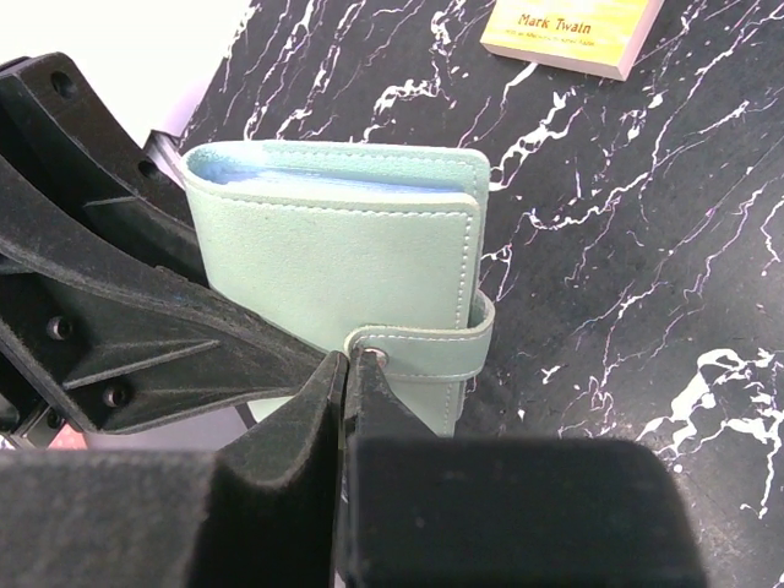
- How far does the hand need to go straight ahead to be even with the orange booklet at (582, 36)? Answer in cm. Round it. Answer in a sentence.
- The forward offset of the orange booklet at (582, 36) from the gripper's fingertips along the approach axis is 26 centimeters.
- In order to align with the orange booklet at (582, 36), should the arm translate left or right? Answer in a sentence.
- For alignment with the orange booklet at (582, 36), the direction of travel is right.
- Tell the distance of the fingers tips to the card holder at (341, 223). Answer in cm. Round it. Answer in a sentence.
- The card holder at (341, 223) lies roughly 4 centimeters from the fingertips.
